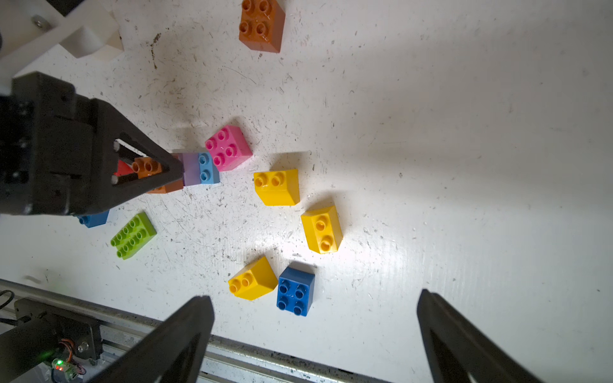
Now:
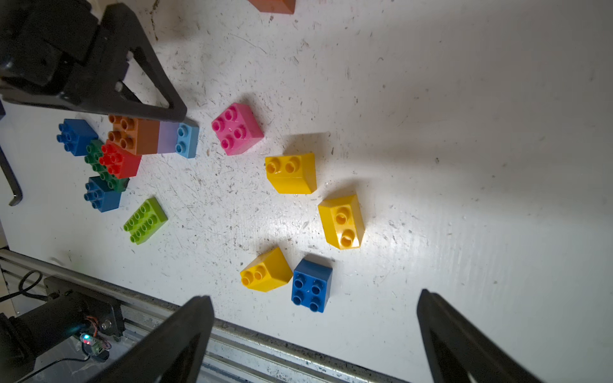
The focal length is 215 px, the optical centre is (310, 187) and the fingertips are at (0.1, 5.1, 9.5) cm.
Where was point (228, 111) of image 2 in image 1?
[220, 132]
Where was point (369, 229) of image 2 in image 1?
[346, 236]
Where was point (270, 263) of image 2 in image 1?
[256, 270]
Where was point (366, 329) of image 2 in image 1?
[346, 331]
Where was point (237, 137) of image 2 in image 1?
[228, 155]
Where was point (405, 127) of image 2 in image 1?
[374, 147]
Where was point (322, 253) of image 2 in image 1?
[306, 260]
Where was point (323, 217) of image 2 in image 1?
[305, 226]
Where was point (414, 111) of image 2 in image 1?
[381, 134]
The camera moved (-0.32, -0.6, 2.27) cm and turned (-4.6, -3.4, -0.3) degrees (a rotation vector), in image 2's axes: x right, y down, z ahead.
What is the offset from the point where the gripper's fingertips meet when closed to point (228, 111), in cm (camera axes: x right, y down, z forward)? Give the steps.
Same point in image 1: (220, 132)
Lens distortion: small
With the camera's turn undone = (220, 132) rotated by (4.6, 3.4, 0.3) degrees = (233, 114)
Shift in x = 233 − 228 = 5 px, too small to triangulate
Depth ≈ 17.9 cm
Right of the camera ≈ -6.8 cm
Down from the camera ≈ -5.9 cm
From the fingertips = (right, down, depth) − fingertips = (-6.8, -5.9, 17.9) − (0.1, 5.1, 9.5) = (-6.9, -11.0, 8.4) cm
Between the fingers? no
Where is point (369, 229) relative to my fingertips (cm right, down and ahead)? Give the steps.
Same point in image 1: (346, 236)
Lens distortion: small, but non-square pixels can throw off triangulation
Depth ≈ 18.0 cm
Right of the camera ≈ 4.9 cm
Down from the camera ≈ 3.3 cm
From the fingertips = (right, down, depth) − fingertips = (4.9, 3.3, 18.0) − (0.1, 5.1, 9.5) = (4.8, -1.8, 8.5) cm
Between the fingers? no
